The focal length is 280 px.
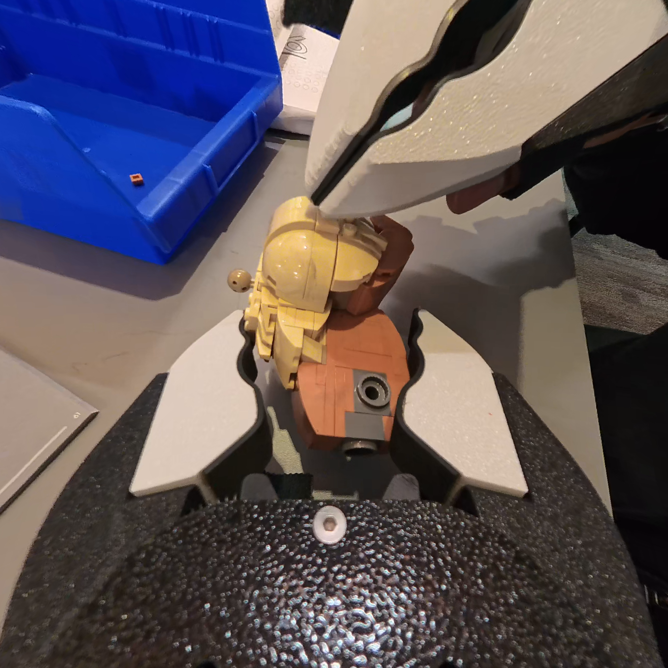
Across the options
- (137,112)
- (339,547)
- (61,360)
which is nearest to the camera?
(339,547)

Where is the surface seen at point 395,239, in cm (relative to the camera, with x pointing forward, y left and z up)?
(10.6, -2.3, 3.6)

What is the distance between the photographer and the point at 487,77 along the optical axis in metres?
0.069

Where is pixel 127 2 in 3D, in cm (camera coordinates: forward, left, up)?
(23.3, 17.1, 27.5)

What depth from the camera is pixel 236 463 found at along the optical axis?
0.218 ft

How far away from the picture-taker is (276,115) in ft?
0.858

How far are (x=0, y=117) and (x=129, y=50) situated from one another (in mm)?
233

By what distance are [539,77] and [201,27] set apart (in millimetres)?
299

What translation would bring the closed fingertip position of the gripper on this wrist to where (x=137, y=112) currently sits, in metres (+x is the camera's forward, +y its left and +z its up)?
(0.142, 0.199, 0.214)

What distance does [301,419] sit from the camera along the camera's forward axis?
0.091 metres

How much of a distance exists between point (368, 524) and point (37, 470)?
0.584ft

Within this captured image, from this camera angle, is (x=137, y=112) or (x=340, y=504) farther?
(x=137, y=112)

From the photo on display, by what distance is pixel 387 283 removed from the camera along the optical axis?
4.19 inches

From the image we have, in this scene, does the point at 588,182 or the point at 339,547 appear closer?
the point at 339,547

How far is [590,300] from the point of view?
51.70 inches

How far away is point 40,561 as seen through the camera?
0.156 ft

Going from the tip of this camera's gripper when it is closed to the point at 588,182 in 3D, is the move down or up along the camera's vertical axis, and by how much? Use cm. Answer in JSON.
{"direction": "up", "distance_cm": 9.4}

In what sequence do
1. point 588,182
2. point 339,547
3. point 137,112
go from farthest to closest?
point 137,112 > point 588,182 > point 339,547

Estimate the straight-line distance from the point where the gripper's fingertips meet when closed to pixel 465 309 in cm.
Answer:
12.3

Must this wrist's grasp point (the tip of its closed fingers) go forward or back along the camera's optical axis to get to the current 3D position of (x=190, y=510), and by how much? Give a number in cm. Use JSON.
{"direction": "back", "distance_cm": 8.5}

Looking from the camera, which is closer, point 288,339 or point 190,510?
point 190,510

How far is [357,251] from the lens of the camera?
0.095 meters

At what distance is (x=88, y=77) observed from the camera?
0.287 m

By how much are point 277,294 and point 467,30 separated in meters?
0.091

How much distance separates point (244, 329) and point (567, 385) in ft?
0.699

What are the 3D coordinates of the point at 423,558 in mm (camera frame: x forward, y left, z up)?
(45, -14, -36)
